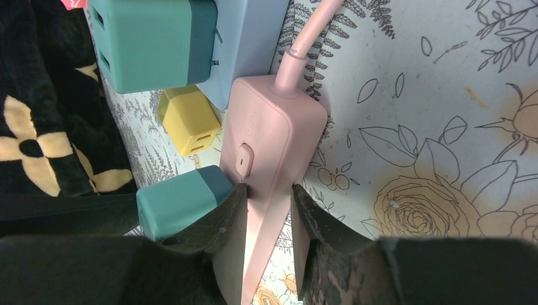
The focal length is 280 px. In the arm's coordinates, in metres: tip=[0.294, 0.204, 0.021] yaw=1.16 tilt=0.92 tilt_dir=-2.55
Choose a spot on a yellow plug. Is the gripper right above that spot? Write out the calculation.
Yellow plug: pixel (191, 125)
Spot straight below the gripper: (270, 189)
Gap right in the picture ≈ -0.077 m
Gap up in the picture ≈ 0.019 m
Picture right, in the arm's axes = (cos(yaw), sin(yaw)) = (cos(1.16), sin(1.16)) = (0.399, 0.917)
Picture up, in the arm's axes = (-sin(yaw), cos(yaw)) = (-0.917, 0.399)
Move = gap right × picture right + gap up × picture up = -0.077 × (0.399, 0.917) + 0.019 × (-0.917, 0.399) = (-0.048, -0.063) m
Target = tip + move = (0.294, 0.204) + (-0.048, -0.063) = (0.246, 0.141) m
Distance to move = √((-0.048)² + (-0.063)²) = 0.079 m
Lined up (within 0.02 m)? 0.079 ≥ 0.02, so no
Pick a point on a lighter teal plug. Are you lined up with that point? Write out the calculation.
Lighter teal plug: pixel (176, 200)
Spot straight below the gripper: (270, 189)
Gap right in the picture ≈ -0.018 m
Gap up in the picture ≈ 0.004 m
Picture right, in the arm's axes = (cos(yaw), sin(yaw)) = (cos(1.16), sin(1.16)) = (0.399, 0.917)
Picture up, in the arm's axes = (-sin(yaw), cos(yaw)) = (-0.917, 0.399)
Move = gap right × picture right + gap up × picture up = -0.018 × (0.399, 0.917) + 0.004 × (-0.917, 0.399) = (-0.011, -0.015) m
Target = tip + move = (0.294, 0.204) + (-0.011, -0.015) = (0.283, 0.189) m
Distance to move = √((-0.011)² + (-0.015)²) = 0.019 m
Lined up (within 0.02 m)? 0.019 < 0.02, so yes
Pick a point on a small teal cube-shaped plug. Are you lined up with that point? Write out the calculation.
Small teal cube-shaped plug: pixel (153, 34)
Spot straight below the gripper: (270, 189)
Gap right in the picture ≈ -0.024 m
Gap up in the picture ≈ 0.078 m
Picture right, in the arm's axes = (cos(yaw), sin(yaw)) = (cos(1.16), sin(1.16)) = (0.399, 0.917)
Picture up, in the arm's axes = (-sin(yaw), cos(yaw)) = (-0.917, 0.399)
Move = gap right × picture right + gap up × picture up = -0.024 × (0.399, 0.917) + 0.078 × (-0.917, 0.399) = (-0.081, 0.009) m
Target = tip + move = (0.294, 0.204) + (-0.081, 0.009) = (0.213, 0.213) m
Distance to move = √((-0.081)² + 0.009²) = 0.081 m
Lined up (within 0.02 m)? 0.081 ≥ 0.02, so no
